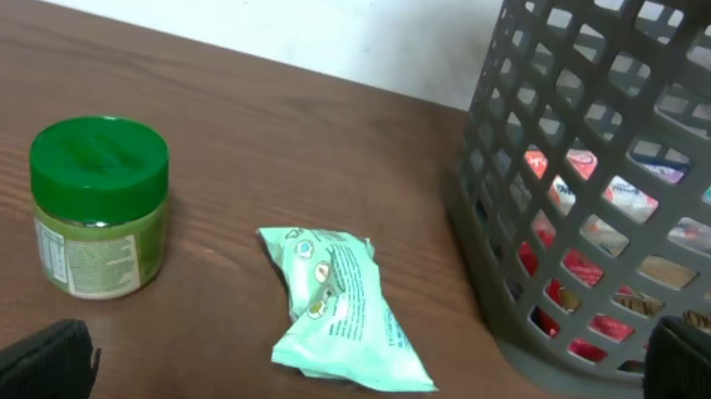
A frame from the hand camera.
Prompt: If I'm looking into the lens and want the green-lidded jar moved next to the mint-green packet @ (339, 304), do I move it to my left or right?
Response: left

Prompt: To pan the camera from the green-lidded jar toward the mint-green packet @ (339, 304), which way should it turn, right or left?
Response: right

